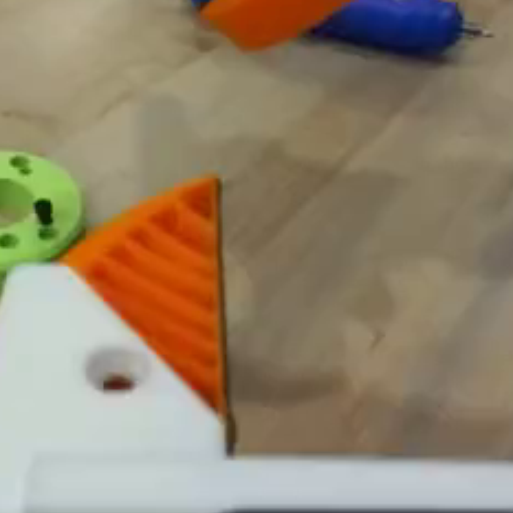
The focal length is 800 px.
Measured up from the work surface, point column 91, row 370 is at 21 cm.
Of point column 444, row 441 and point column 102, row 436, point column 444, row 441 is lower.
